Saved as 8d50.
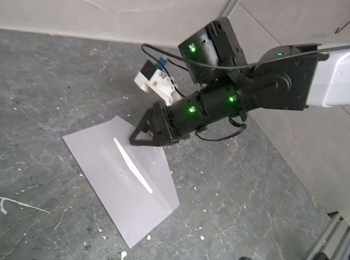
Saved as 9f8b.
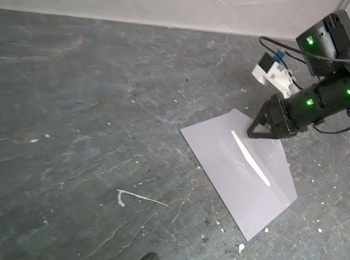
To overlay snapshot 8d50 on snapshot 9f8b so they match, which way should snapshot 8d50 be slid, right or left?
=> Right.
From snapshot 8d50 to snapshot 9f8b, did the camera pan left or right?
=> Left.
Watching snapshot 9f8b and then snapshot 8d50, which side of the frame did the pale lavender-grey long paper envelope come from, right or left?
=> Right.
